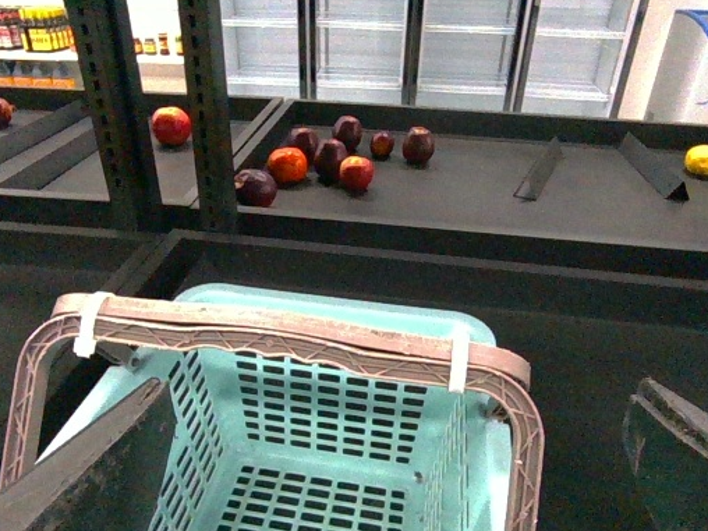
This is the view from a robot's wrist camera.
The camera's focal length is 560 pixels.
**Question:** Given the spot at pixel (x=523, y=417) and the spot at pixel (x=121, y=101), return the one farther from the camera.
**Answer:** the spot at pixel (x=121, y=101)

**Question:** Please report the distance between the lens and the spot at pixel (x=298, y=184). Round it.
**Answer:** 126 cm

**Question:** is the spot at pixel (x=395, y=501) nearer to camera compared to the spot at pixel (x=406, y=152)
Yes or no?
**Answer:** yes

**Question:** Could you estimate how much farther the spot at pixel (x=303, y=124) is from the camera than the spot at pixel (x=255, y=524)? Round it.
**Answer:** 109 cm

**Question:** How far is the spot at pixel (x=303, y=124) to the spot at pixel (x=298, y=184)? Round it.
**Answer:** 41 cm

